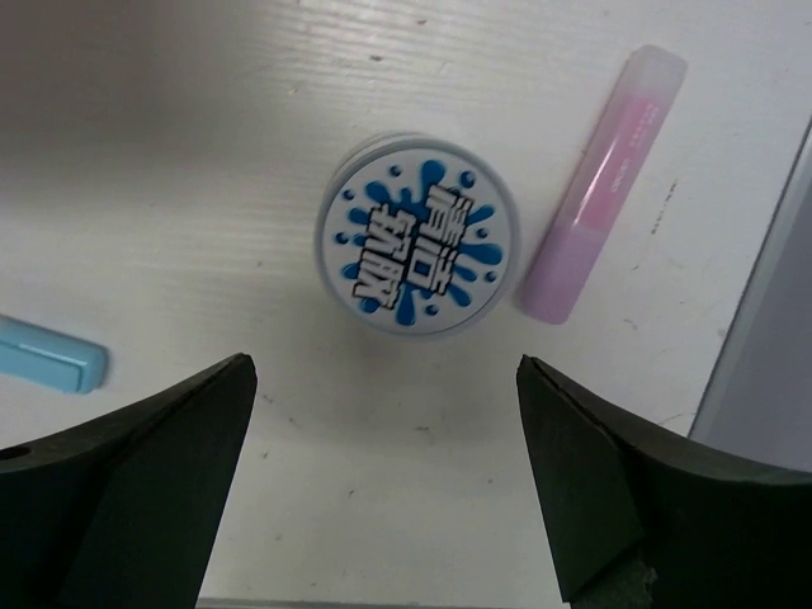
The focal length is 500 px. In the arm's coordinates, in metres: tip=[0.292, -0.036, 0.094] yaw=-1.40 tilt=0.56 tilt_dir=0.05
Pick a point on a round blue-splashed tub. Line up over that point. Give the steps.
Round blue-splashed tub: pixel (419, 225)
Going straight down, the gripper lands at: (383, 346)
Offset right in the image ≈ 0.011 m
Offset up in the image ≈ 0.040 m
Image right, in the arm's axes = (cos(yaw), sin(yaw)) = (cos(-1.40), sin(-1.40)) = (0.170, -0.985)
Image up, in the arm's axes = (-sin(yaw), cos(yaw)) = (0.985, 0.170)
Move = offset right × image right + offset up × image up = 0.011 × (0.170, -0.985) + 0.040 × (0.985, 0.170) = (0.041, -0.004) m
Goal = tip + move = (0.292, -0.036) + (0.041, -0.004) = (0.333, -0.040) m
Distance to move = √(0.041² + (-0.004)²) = 0.041 m
Already lined up (within 0.02 m)? 0.041 ≥ 0.02, so no
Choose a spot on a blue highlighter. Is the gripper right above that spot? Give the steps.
Blue highlighter: pixel (55, 360)
Going straight down, the gripper lands at: (383, 346)
Offset right in the image ≈ -0.142 m
Offset up in the image ≈ -0.029 m
Image right, in the arm's axes = (cos(yaw), sin(yaw)) = (cos(-1.40), sin(-1.40)) = (0.170, -0.985)
Image up, in the arm's axes = (-sin(yaw), cos(yaw)) = (0.985, 0.170)
Move = offset right × image right + offset up × image up = -0.142 × (0.170, -0.985) + (-0.029) × (0.985, 0.170) = (-0.053, 0.135) m
Goal = tip + move = (0.292, -0.036) + (-0.053, 0.135) = (0.239, 0.099) m
Distance to move = √((-0.053)² + 0.135²) = 0.145 m
Lined up (within 0.02 m)? 0.145 ≥ 0.02, so no
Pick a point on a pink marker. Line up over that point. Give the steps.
Pink marker: pixel (652, 76)
Going straight down, the gripper lands at: (383, 346)
Offset right in the image ≈ 0.110 m
Offset up in the image ≈ 0.090 m
Image right, in the arm's axes = (cos(yaw), sin(yaw)) = (cos(-1.40), sin(-1.40)) = (0.170, -0.985)
Image up, in the arm's axes = (-sin(yaw), cos(yaw)) = (0.985, 0.170)
Move = offset right × image right + offset up × image up = 0.110 × (0.170, -0.985) + 0.090 × (0.985, 0.170) = (0.107, -0.093) m
Goal = tip + move = (0.292, -0.036) + (0.107, -0.093) = (0.399, -0.129) m
Distance to move = √(0.107² + (-0.093)²) = 0.142 m
Already lined up (within 0.02 m)? 0.142 ≥ 0.02, so no
